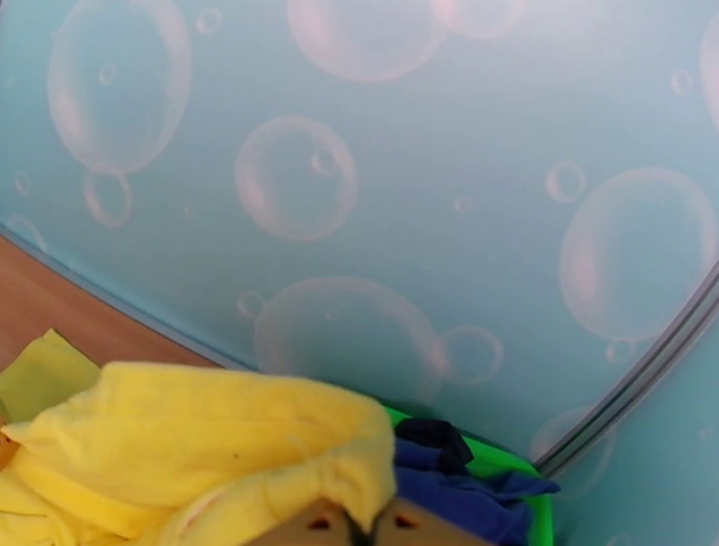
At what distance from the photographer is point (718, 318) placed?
439mm

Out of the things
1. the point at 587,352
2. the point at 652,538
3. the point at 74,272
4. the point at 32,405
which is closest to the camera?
the point at 652,538

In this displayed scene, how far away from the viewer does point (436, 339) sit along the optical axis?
0.581 m

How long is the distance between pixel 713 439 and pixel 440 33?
1.844ft

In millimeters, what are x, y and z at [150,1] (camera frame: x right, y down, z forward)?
(-265, -350, 428)

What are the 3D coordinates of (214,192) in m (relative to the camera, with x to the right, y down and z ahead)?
(-0.185, -0.104, 0.541)

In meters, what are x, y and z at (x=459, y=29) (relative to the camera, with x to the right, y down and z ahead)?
(0.102, -0.254, 0.398)

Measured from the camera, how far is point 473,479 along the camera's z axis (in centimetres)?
47.0

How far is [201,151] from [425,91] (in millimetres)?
281

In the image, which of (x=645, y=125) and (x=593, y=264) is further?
(x=593, y=264)

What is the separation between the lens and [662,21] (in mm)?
328

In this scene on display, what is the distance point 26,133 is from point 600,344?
955 mm

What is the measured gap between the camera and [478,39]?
0.398 metres

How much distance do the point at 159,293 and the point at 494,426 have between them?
1.836ft

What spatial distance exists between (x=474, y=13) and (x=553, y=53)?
0.092m

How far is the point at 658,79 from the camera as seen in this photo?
0.363 metres

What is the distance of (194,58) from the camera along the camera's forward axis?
0.459 meters

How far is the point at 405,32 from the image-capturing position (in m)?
0.410

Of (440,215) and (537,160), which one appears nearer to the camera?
(537,160)

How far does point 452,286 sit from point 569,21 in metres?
0.350

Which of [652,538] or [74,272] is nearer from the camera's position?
[652,538]

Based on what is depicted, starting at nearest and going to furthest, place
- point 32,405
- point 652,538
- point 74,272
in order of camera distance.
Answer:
1. point 652,538
2. point 32,405
3. point 74,272

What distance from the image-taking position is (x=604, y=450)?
0.552 meters
